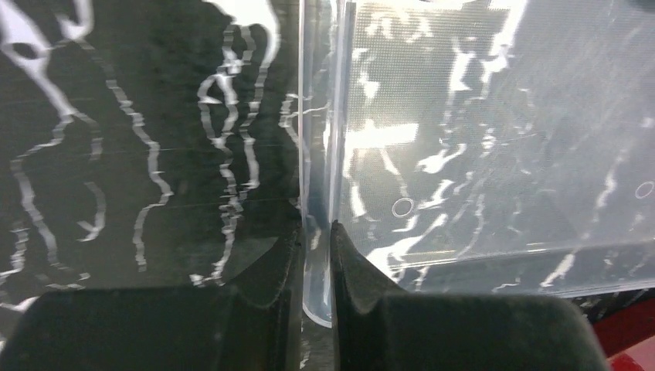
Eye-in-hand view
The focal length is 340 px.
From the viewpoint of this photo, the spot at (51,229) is 13cm away.
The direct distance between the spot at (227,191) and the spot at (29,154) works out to 7cm.
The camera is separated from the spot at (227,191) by 13cm.
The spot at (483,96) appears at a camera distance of 14cm.
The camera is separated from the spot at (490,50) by 13cm.
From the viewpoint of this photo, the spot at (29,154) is 11cm away.
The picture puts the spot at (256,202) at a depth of 14cm.
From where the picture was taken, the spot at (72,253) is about 13cm away.
